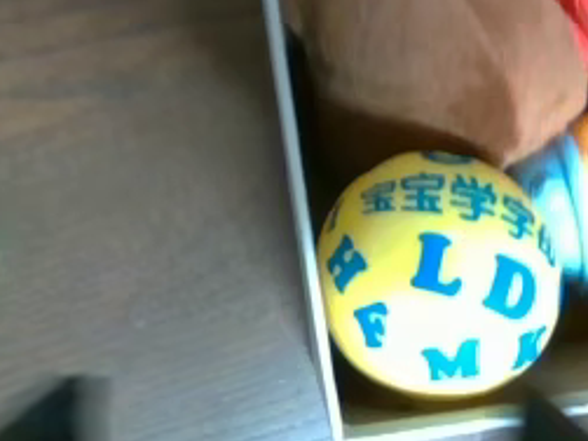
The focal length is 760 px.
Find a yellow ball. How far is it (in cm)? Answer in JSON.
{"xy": [432, 247], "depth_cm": 18.3}
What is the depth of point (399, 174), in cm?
19.9
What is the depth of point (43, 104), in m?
0.29
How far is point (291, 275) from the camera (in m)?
0.28
